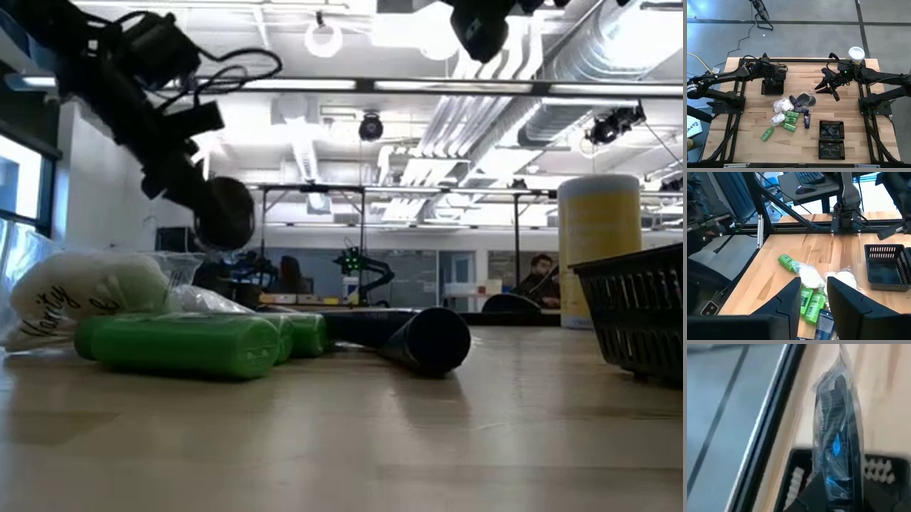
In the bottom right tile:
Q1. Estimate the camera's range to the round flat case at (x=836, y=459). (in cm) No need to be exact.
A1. 8 centimeters.

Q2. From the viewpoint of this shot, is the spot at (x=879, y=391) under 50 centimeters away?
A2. Yes.

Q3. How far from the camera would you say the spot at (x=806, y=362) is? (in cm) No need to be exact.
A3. 34 centimeters.

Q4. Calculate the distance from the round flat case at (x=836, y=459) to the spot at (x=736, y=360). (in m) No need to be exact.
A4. 2.16 meters.

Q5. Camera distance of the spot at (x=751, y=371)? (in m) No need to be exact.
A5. 1.92 meters.

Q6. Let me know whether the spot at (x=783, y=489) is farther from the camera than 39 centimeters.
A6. No.

